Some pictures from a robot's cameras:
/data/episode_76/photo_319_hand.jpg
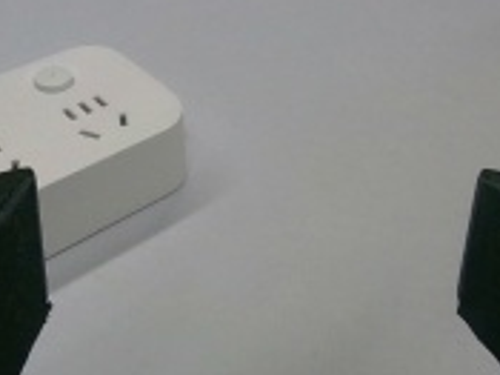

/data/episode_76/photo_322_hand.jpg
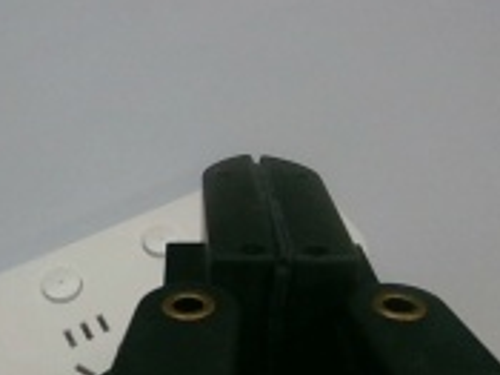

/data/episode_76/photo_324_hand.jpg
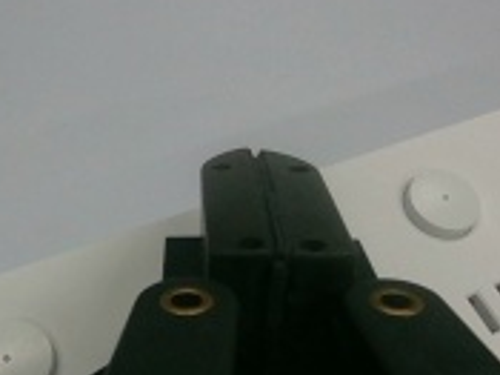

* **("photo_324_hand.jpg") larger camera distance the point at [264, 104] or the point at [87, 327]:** the point at [264, 104]
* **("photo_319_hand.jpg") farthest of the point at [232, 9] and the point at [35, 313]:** the point at [232, 9]
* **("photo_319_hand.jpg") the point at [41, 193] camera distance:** 0.194 m
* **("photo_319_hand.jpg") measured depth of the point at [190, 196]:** 0.241 m
